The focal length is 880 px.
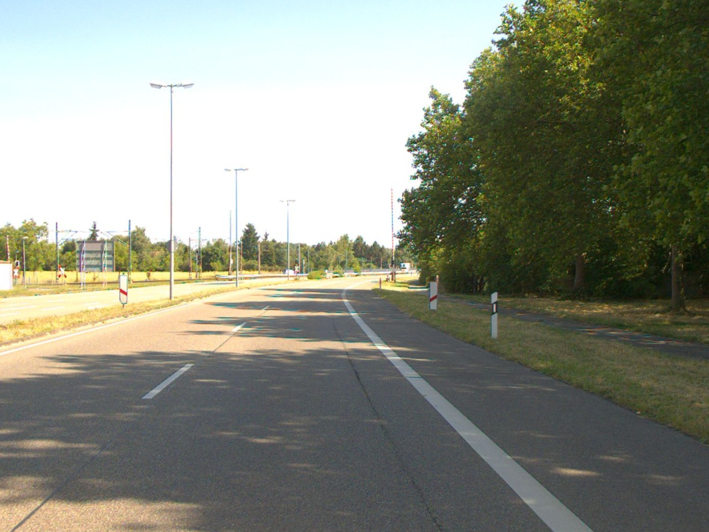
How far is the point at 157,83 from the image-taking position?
1676 inches

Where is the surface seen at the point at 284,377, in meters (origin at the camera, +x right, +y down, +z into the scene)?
(-1.04, 1.56, 12.90)

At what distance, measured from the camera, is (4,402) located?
10.1 meters

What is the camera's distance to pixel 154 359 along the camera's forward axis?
15259 mm

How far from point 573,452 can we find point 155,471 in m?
3.57

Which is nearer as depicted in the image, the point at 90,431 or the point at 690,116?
the point at 90,431

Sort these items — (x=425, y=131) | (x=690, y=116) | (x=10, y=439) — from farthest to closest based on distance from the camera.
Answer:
1. (x=425, y=131)
2. (x=690, y=116)
3. (x=10, y=439)

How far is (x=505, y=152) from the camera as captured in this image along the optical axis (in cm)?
3739

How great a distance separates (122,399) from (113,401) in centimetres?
28

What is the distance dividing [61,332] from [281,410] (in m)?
12.7

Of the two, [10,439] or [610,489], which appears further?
[10,439]

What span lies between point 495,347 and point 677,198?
316 inches

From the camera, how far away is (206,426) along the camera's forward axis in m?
8.78

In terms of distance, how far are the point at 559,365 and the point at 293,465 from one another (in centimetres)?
829

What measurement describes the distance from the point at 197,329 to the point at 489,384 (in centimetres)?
1254

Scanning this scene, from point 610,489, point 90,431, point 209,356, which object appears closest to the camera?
point 610,489

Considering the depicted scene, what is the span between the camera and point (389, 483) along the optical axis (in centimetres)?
650

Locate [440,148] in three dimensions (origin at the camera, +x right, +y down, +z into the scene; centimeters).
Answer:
(626, -816, 6430)

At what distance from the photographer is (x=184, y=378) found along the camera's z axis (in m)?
12.5

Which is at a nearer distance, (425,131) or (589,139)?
(589,139)

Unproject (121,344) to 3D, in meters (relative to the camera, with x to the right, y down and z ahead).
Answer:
(-4.89, 1.58, 18.23)

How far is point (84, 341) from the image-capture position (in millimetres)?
19283

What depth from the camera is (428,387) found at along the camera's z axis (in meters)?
11.9
